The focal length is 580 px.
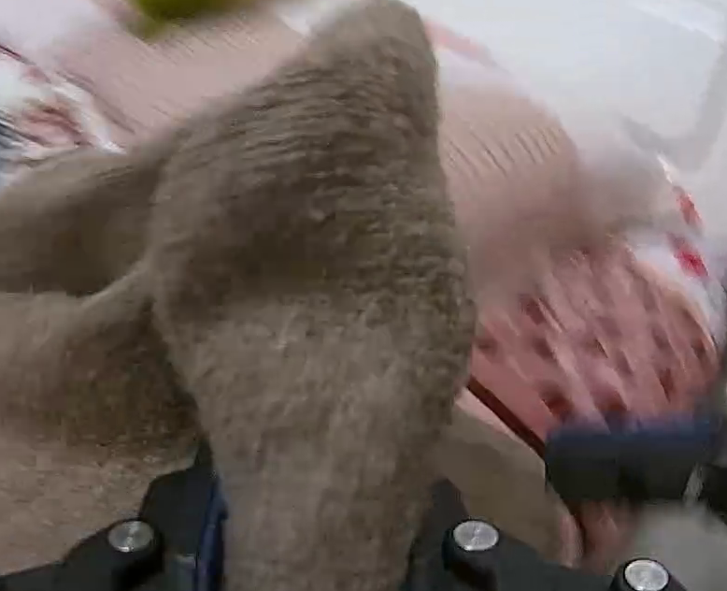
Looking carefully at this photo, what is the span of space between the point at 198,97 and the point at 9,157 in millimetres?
206

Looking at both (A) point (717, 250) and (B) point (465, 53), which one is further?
(B) point (465, 53)

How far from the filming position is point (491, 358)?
347 millimetres

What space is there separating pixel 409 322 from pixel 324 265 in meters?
0.02

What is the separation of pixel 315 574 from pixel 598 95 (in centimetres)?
61.7

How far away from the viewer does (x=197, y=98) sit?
491mm

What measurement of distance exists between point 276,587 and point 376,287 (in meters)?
0.05

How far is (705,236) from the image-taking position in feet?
1.68

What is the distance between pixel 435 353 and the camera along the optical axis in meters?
0.09

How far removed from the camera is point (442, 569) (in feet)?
0.26

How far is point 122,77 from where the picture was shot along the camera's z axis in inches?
22.05

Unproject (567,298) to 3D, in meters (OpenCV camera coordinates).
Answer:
(0.150, 0.003, 0.402)

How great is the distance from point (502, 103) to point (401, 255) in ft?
1.28

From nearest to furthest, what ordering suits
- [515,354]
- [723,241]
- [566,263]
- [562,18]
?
[515,354]
[566,263]
[723,241]
[562,18]

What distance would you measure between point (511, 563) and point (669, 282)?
44.2 cm

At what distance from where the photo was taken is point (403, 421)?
3.23 inches

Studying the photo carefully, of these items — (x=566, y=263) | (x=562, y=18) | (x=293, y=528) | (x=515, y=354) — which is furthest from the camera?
(x=562, y=18)

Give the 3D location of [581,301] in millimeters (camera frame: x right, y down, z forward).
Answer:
(162, 5, 403)

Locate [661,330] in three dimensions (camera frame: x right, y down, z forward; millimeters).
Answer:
(229, 28, 397)

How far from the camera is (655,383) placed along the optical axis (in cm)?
35.7

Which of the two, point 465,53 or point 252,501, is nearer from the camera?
point 252,501

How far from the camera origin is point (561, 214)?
413mm
